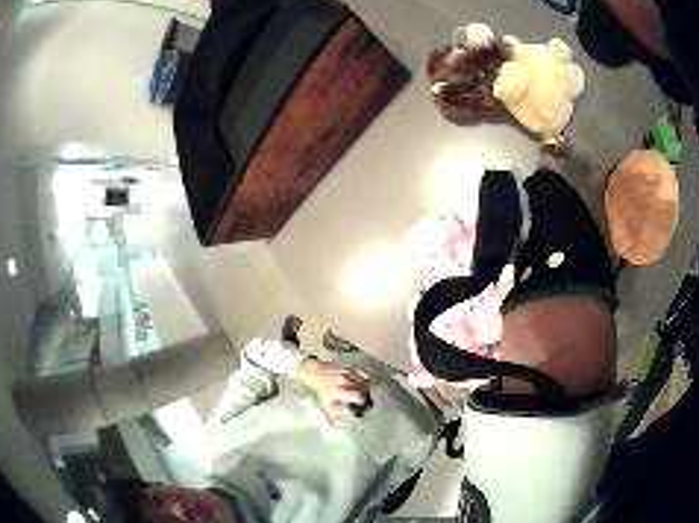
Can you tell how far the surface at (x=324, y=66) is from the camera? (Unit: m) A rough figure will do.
Maybe 0.17 m.
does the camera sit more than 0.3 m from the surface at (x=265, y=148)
No.
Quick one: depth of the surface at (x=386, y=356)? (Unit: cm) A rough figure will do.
Estimated at 34 cm.
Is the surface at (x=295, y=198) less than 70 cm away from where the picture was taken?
Yes.
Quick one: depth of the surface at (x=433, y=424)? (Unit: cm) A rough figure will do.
It's 50 cm away.
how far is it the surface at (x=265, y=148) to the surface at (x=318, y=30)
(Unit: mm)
Roughly 260 mm in a straight line.
